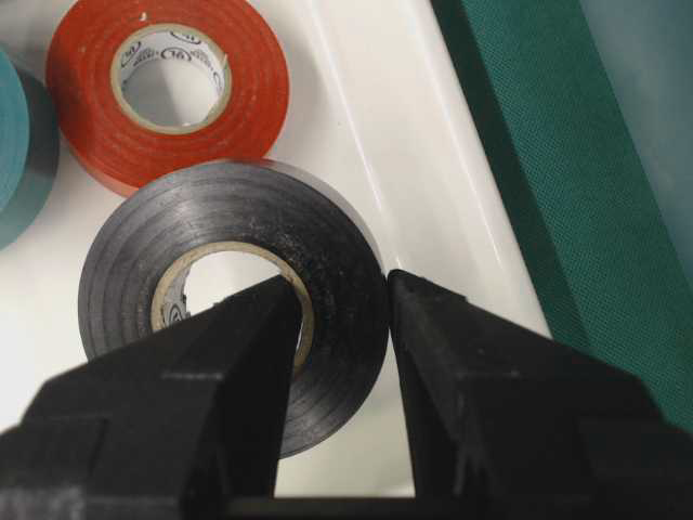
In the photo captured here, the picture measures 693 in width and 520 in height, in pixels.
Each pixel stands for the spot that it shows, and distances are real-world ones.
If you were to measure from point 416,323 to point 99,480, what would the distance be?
0.206ft

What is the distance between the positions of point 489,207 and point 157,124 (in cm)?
11.0

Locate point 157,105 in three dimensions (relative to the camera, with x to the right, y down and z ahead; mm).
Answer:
(-58, -52, 222)

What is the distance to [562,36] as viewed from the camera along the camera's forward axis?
26.8 cm

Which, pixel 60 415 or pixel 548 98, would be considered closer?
pixel 60 415

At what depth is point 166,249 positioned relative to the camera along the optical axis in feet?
0.49

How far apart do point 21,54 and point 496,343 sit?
195 millimetres

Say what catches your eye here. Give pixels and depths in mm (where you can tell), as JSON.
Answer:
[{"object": "red-orange roll", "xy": [168, 87], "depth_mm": 223}, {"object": "black tape roll", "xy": [234, 249]}]

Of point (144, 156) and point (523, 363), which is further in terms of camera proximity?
point (144, 156)

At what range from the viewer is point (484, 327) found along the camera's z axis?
0.363 feet

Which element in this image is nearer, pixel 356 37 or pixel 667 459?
pixel 667 459

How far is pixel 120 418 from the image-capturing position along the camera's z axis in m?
0.08

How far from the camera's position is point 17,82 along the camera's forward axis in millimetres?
194

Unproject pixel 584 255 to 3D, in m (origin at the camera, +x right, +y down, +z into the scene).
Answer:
(0.088, -0.006, 0.255)

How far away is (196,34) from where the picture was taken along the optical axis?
22.1 cm

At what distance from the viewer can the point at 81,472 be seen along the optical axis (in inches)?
3.10

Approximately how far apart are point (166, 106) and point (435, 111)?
0.303ft

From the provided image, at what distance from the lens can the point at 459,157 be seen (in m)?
0.25
